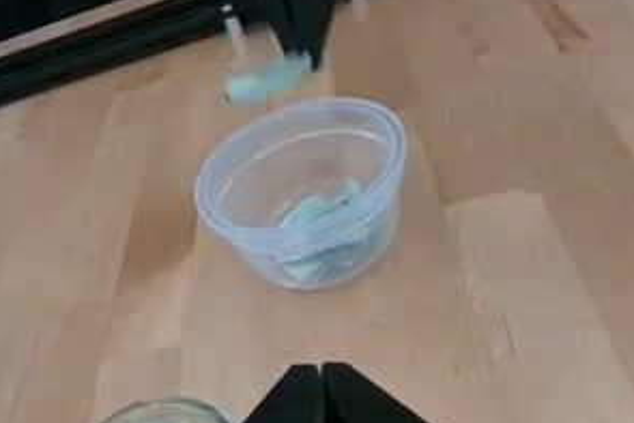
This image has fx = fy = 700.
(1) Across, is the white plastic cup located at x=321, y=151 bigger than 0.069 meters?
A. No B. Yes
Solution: B
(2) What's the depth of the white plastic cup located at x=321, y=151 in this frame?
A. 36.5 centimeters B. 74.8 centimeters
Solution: A
